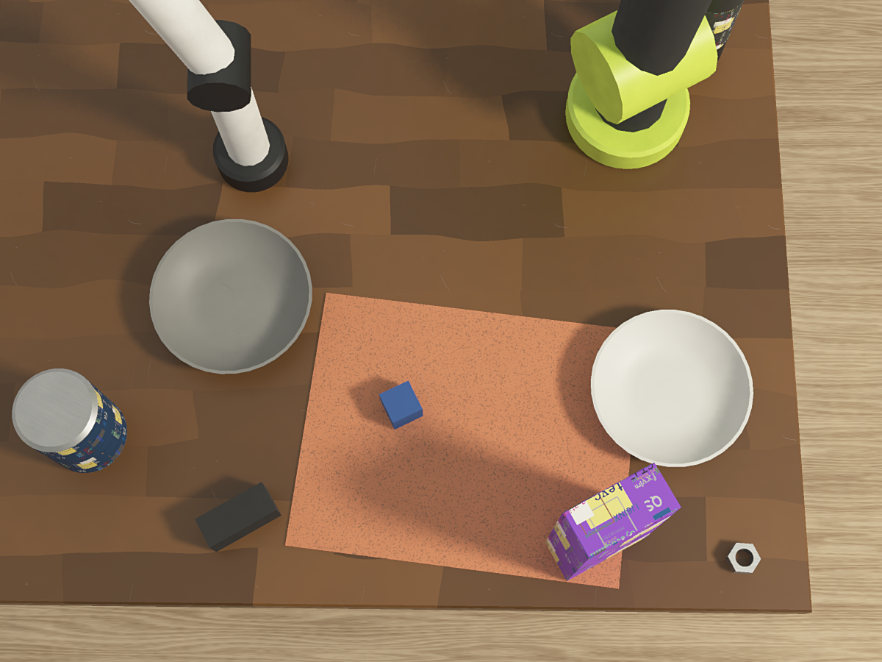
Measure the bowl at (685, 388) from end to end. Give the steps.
Actual size: about 14.9 cm
Opposite edges: (591, 388), (752, 388)
Size in pixels = 752 - 591 = 161 px
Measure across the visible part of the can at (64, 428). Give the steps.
Actual size: about 7.1 cm
Opposite edges: (47, 456), (92, 385)
Size in pixels = sqrt((92 - 47)^2 + (456 - 385)^2) = 84 px
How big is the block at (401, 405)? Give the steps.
Actual size: about 3.5 cm
Opposite edges: (393, 388), (409, 422)
Size in pixels = sqrt((409 - 393)^2 + (422 - 388)^2) = 38 px
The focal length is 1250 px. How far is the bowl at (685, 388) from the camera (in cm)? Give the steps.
Distance from the camera = focal length * actual size / size in pixels = 1250 * 14.9 / 161 = 115.7 cm
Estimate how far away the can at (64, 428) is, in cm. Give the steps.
Distance from the camera = focal length * actual size / size in pixels = 1250 * 7.1 / 84 = 105.7 cm
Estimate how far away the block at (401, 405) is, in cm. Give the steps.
Distance from the camera = focal length * actual size / size in pixels = 1250 * 3.5 / 38 = 115.1 cm
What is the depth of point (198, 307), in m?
1.211
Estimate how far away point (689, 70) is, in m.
1.124
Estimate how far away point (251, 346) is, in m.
1.197
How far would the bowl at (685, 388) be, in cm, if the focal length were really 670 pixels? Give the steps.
Distance from the camera = focal length * actual size / size in pixels = 670 * 14.9 / 161 = 62.0 cm
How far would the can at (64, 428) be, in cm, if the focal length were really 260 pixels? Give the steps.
Distance from the camera = focal length * actual size / size in pixels = 260 * 7.1 / 84 = 22.0 cm
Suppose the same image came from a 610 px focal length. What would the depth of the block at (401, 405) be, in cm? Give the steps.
Distance from the camera = focal length * actual size / size in pixels = 610 * 3.5 / 38 = 56.2 cm
